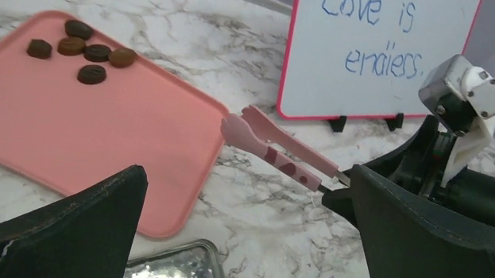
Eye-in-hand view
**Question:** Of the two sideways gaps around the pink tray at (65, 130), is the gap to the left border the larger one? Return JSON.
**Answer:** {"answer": "no"}

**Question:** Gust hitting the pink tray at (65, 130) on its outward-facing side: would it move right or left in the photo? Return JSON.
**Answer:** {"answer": "right"}

